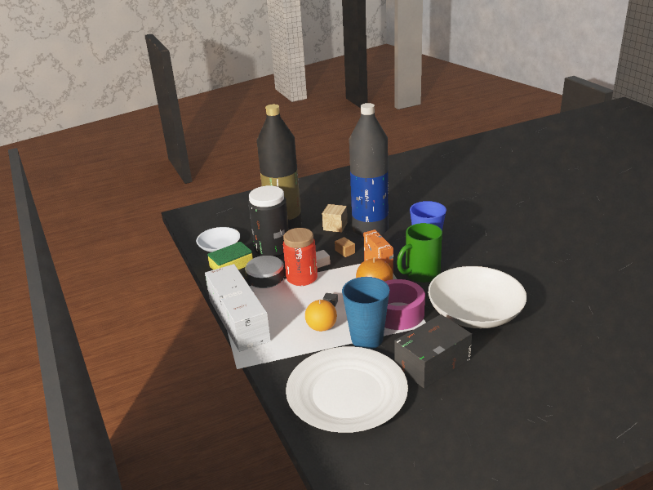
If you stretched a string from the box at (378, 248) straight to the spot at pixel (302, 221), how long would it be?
32 cm
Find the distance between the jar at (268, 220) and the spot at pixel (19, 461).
120 cm
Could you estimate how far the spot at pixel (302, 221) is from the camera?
171 cm
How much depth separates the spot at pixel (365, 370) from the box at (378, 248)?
22 cm
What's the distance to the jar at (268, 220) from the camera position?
151 cm
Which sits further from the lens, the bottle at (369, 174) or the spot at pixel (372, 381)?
The bottle at (369, 174)
